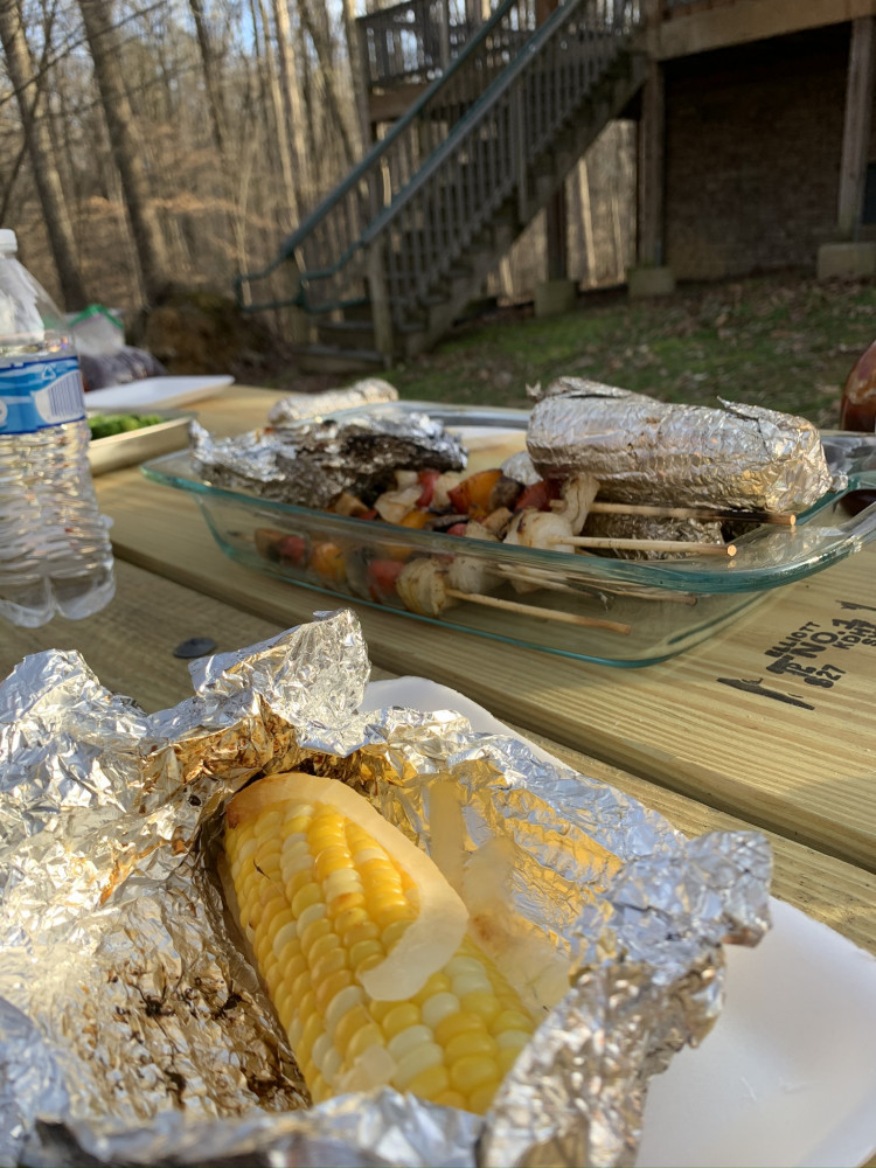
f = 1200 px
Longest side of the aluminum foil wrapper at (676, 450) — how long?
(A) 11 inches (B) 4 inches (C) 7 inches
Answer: (C)
